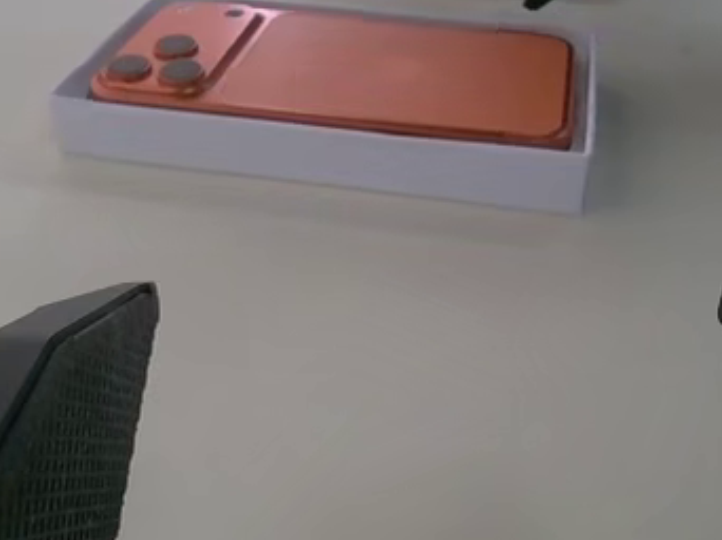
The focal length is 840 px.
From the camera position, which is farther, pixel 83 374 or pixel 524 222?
pixel 524 222

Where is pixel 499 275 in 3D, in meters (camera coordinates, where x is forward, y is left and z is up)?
(0.245, -0.041, -0.001)

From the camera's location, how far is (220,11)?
31.5cm

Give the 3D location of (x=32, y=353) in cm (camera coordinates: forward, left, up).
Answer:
(7.3, 2.9, -0.7)

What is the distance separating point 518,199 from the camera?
0.843ft

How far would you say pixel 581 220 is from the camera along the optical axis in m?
0.264

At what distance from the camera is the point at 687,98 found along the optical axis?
319 mm

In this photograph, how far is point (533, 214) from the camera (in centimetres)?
26.4

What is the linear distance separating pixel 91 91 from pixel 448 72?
120mm

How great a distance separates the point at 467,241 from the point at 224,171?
8.4cm

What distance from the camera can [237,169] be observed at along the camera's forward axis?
0.274 m

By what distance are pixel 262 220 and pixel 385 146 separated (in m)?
0.046

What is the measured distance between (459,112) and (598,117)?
77mm

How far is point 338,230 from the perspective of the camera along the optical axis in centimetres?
26.1

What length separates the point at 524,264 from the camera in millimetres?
248
